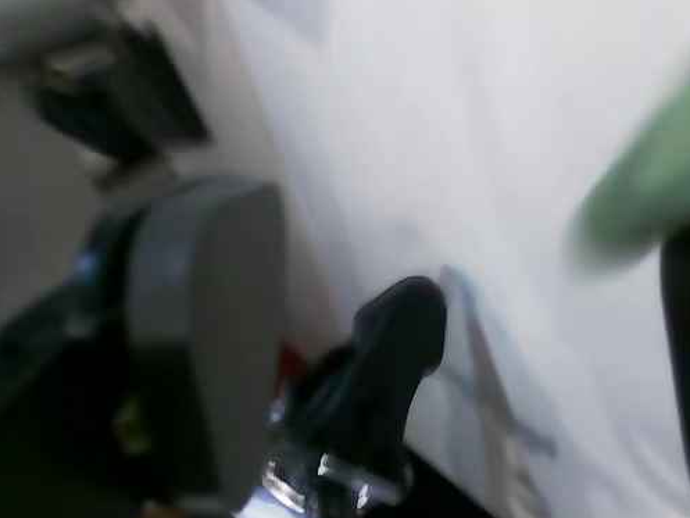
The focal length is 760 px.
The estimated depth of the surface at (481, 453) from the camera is 428 millimeters.
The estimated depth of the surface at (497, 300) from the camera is 301 millimeters.
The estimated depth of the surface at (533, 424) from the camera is 327 millimeters.
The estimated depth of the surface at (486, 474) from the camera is 437 millimeters.
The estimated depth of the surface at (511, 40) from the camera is 209 millimeters.
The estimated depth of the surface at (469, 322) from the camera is 345 millimeters.
